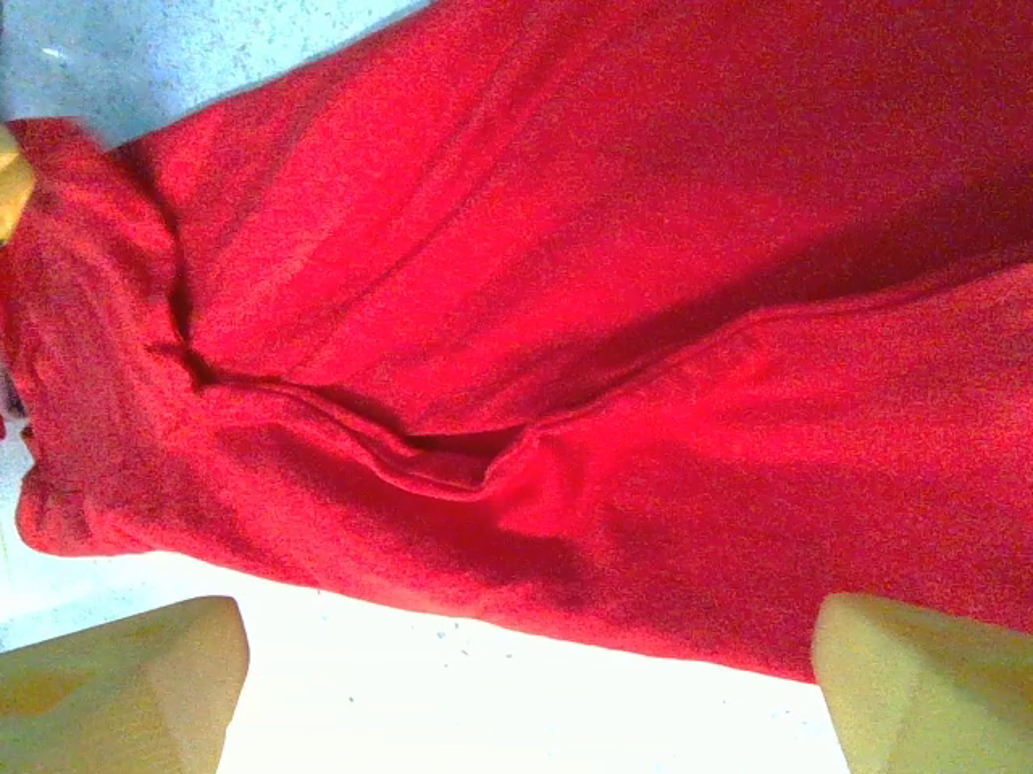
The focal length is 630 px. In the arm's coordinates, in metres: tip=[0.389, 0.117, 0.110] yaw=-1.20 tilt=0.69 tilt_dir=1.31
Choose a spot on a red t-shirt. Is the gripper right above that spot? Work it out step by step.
Red t-shirt: pixel (615, 323)
Spot straight below the gripper: (713, 502)
Gap right in the picture: about -0.027 m
Gap up in the picture: about 0.048 m
Picture right, in the arm's axes = (cos(yaw), sin(yaw)) = (cos(-1.20), sin(-1.20)) = (0.362, -0.932)
Picture up, in the arm's axes = (-sin(yaw), cos(yaw)) = (0.932, 0.362)
Move = gap right * picture right + gap up * picture up = -0.027 * (0.362, -0.932) + 0.048 * (0.932, 0.362) = (0.035, 0.043) m
Goal = tip + move = (0.389, 0.117) + (0.035, 0.043) = (0.424, 0.160) m
Length of the move = sqrt(0.035^2 + 0.043^2) = 0.055 m
Lined up (within 0.02 m)? 0.055 >= 0.02, so no
